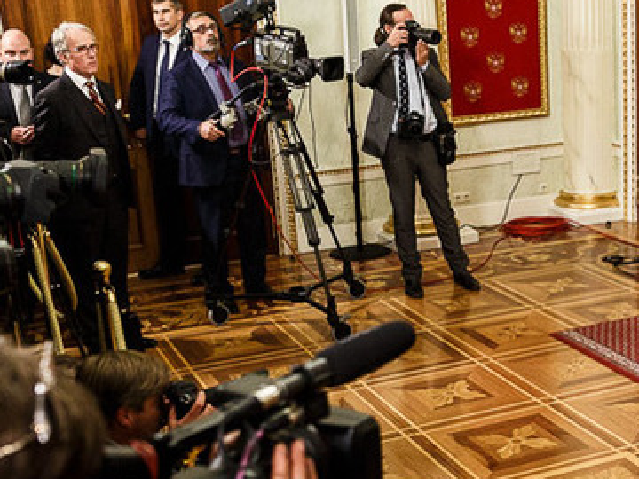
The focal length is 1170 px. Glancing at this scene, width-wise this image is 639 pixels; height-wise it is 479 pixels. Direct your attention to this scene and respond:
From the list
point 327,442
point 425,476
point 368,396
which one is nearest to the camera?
point 327,442

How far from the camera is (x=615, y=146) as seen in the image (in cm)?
742

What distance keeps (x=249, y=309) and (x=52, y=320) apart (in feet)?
8.36

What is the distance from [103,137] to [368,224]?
2352mm

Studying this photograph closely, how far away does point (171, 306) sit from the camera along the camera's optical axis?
617 cm

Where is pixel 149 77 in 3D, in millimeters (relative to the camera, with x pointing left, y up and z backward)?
(819, 801, -6145)

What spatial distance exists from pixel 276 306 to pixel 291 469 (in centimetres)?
466

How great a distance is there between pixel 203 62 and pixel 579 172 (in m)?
2.71

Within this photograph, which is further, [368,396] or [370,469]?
[368,396]

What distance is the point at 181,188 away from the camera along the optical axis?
675 cm

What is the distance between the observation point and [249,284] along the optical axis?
20.1ft

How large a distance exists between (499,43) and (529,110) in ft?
1.58

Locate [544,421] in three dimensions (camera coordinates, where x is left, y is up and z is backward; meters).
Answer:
(-0.82, -0.67, -4.21)

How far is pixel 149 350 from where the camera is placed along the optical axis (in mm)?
5376

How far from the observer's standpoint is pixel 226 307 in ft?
19.3

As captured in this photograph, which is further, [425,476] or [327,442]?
[425,476]

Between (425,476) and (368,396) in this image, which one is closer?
(425,476)

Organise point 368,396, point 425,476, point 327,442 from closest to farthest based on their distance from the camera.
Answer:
point 327,442
point 425,476
point 368,396

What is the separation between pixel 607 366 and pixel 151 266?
301cm

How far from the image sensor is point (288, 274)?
665 centimetres

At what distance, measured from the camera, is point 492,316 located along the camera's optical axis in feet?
18.2

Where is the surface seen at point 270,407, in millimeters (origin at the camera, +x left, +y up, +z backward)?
(55, -195, -1381)

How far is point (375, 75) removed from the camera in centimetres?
579
